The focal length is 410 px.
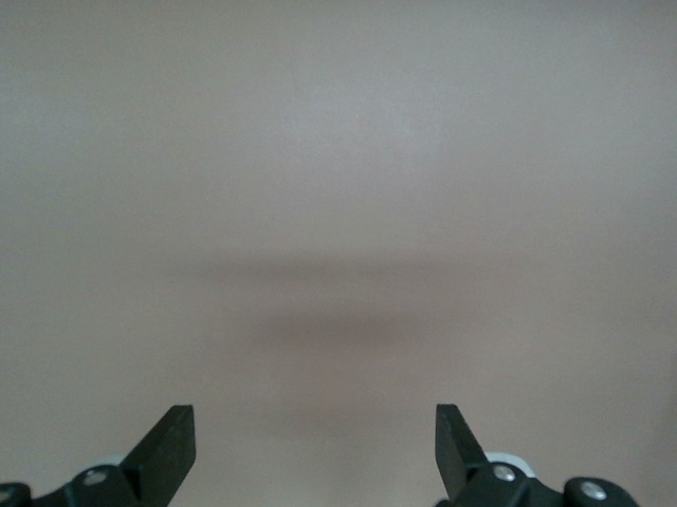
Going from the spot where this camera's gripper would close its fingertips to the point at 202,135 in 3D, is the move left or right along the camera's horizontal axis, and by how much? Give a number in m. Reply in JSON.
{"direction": "left", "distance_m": 0.173}

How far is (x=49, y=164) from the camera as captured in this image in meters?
0.545

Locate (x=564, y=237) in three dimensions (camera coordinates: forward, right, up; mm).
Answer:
(559, 305, 29)

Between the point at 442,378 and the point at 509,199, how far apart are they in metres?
0.274

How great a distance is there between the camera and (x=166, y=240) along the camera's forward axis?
56.5 centimetres

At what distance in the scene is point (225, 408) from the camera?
0.615 meters

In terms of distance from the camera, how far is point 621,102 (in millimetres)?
523

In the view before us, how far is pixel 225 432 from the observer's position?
24.53 inches

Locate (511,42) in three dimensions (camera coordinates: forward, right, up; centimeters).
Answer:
(51.0, 21.3, 27.1)

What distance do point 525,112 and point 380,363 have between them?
1.298ft

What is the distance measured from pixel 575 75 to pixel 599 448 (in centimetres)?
54.2

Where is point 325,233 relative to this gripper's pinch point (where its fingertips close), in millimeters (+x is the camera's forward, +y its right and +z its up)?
(400, -12, 95)

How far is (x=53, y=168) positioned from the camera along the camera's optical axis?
547 mm

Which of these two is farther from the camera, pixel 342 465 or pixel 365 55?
pixel 342 465

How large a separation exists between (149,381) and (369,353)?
32.9 centimetres

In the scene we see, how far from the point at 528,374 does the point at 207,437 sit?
1.615 ft

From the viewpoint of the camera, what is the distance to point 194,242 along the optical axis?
1.858 feet

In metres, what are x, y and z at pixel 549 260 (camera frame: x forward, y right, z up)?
(0.566, 0.288, -0.003)

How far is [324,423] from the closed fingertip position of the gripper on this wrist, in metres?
0.492

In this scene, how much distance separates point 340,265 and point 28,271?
0.441m

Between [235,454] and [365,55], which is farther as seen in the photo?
[235,454]

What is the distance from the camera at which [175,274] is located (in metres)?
0.575

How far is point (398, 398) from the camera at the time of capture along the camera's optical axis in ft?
2.002

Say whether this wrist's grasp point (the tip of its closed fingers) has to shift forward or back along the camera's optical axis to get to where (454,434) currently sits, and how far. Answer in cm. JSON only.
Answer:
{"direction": "back", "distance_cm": 3.7}
